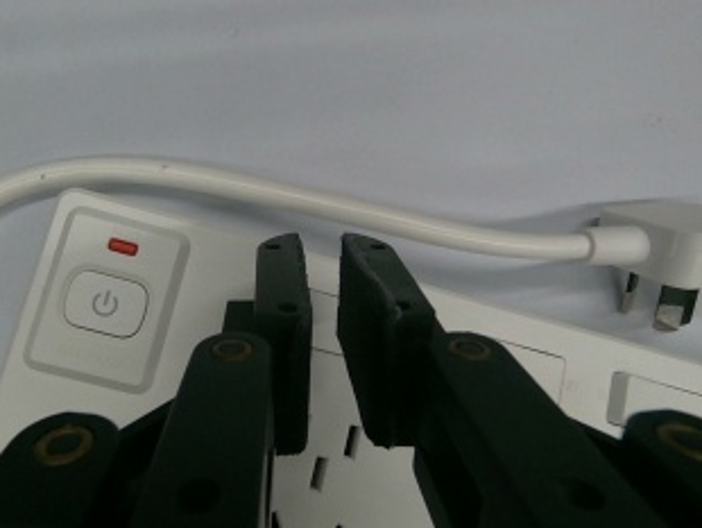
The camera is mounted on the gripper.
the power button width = 18 mm.
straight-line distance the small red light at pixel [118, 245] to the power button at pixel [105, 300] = 13 mm.
